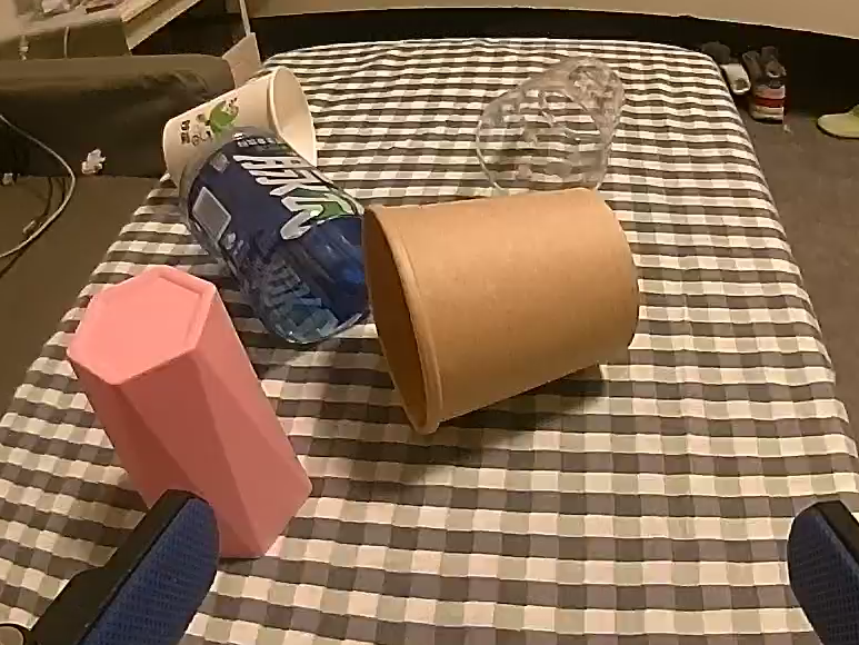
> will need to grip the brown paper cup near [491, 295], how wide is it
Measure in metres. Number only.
0.071
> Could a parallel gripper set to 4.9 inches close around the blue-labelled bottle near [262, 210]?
yes
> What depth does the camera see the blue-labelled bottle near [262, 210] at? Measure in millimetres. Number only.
279
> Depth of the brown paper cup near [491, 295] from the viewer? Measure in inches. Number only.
9.1
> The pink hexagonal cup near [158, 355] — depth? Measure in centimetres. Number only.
18.0
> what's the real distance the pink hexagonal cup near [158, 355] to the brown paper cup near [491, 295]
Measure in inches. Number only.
4.3
